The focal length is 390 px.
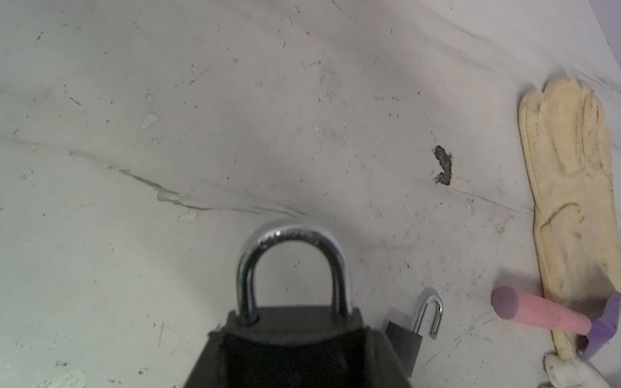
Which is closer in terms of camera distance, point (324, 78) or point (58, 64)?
point (58, 64)

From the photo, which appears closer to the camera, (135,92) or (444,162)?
(135,92)

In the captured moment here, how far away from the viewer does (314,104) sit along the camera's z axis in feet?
0.854

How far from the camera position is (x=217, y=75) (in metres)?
0.227

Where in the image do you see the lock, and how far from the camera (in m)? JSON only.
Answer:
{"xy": [295, 370], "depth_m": 0.088}

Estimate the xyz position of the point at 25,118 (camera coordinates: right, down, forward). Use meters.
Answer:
(-0.140, -0.035, 0.184)

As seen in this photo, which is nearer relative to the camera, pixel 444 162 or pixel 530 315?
pixel 444 162

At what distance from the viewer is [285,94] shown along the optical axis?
0.249 metres

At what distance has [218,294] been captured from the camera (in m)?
0.240

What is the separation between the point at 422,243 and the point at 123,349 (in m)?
0.216

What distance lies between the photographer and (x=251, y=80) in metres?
0.238

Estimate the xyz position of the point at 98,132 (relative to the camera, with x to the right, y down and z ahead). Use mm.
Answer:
(-112, -31, 200)

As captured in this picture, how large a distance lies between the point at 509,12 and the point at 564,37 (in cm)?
8.7

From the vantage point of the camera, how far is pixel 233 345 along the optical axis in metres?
0.091

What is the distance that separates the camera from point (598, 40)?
0.423 metres

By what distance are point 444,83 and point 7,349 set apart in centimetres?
32.2

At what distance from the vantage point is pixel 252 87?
23.8cm

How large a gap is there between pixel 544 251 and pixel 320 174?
0.815 ft
